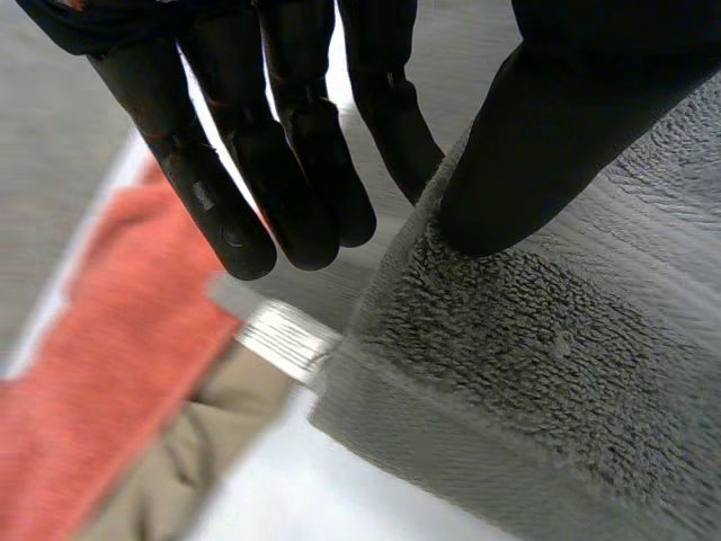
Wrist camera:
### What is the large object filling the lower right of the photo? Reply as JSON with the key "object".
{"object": "grey towel"}

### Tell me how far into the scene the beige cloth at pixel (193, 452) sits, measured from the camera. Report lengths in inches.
Approximately 10.6 in

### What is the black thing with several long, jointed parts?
It is a robotic hand.

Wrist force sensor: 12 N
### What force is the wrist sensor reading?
12 N

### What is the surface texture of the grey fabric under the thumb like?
Fluffy, looped pile

